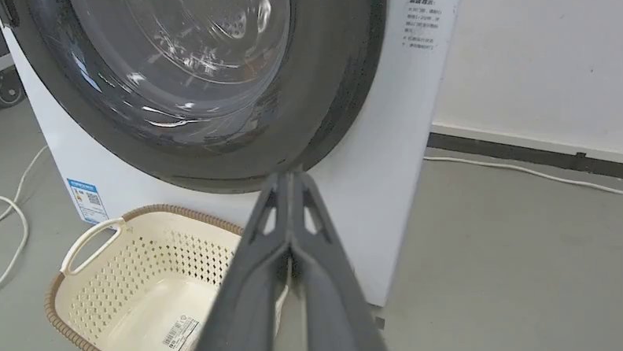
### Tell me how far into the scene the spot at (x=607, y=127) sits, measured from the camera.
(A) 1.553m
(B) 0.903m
(B)

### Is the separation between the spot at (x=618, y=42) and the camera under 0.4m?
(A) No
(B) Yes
(A)

